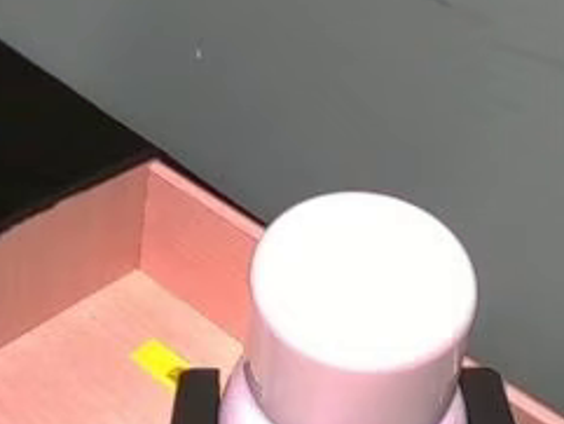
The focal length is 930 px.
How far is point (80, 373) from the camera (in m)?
0.334
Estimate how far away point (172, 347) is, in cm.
35.2
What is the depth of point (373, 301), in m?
0.129
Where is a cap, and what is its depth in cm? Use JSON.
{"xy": [345, 375], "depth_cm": 12.3}
